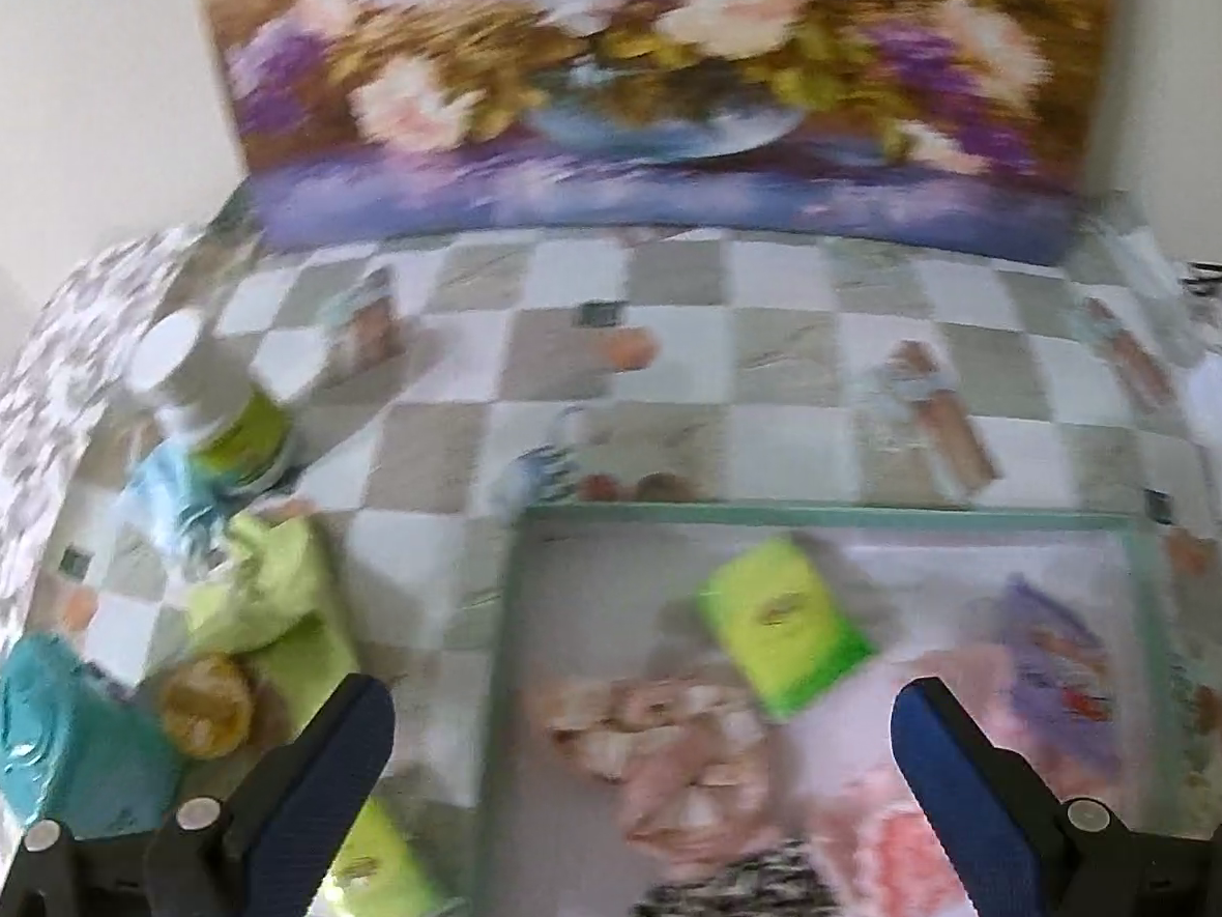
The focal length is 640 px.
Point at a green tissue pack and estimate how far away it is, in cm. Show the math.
Location: (782, 627)
Edge pixels: (731, 660), (830, 590)
Apparent span = √((830 − 731)² + (660 − 590)²) = 121 px
Actual span ≈ 4.8 cm
Depth = focal length × actual span ÷ apparent span = 640 × 4.8 ÷ 121 = 25.4 cm
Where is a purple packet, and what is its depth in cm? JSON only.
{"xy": [1054, 668], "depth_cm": 19.3}
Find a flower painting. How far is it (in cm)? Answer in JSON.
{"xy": [647, 6], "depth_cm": 28.2}
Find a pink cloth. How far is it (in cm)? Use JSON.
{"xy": [678, 762], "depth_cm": 21.4}
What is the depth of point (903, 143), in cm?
32.4
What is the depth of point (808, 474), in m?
0.295
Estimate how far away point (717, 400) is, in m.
0.317
